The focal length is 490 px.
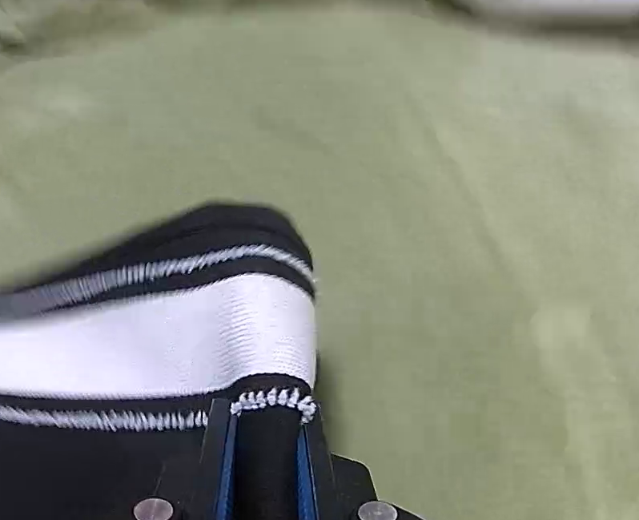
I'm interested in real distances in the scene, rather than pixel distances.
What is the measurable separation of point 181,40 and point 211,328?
1.425 feet

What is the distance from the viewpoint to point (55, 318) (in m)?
0.15

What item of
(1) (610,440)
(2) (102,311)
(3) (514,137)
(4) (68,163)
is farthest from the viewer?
(4) (68,163)

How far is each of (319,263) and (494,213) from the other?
0.10 metres

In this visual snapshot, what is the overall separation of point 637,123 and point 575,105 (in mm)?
52

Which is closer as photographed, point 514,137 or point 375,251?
point 375,251

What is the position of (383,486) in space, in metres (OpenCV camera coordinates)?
(0.025, 0.082, 0.167)

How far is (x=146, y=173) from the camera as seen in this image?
0.31m

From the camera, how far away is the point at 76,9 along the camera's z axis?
0.51 metres

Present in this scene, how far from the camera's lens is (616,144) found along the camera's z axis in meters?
0.29

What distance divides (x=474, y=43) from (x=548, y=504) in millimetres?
378

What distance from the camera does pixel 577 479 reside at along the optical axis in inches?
6.18

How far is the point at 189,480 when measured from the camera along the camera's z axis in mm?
76

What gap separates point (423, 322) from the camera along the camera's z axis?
0.21 m

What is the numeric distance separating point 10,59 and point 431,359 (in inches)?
26.56

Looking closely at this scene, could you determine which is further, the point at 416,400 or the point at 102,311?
the point at 416,400

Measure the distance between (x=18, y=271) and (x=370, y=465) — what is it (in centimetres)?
23.3

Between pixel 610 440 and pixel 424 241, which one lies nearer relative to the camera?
pixel 610 440

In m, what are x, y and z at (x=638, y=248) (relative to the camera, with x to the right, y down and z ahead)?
(0.174, -0.009, 0.229)

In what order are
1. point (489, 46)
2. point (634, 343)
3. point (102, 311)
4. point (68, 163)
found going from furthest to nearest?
point (489, 46), point (68, 163), point (634, 343), point (102, 311)

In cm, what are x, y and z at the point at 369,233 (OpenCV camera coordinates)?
(2.6, -1.4, 25.2)

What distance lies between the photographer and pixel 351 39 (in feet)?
1.37

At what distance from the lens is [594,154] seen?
28.4 centimetres
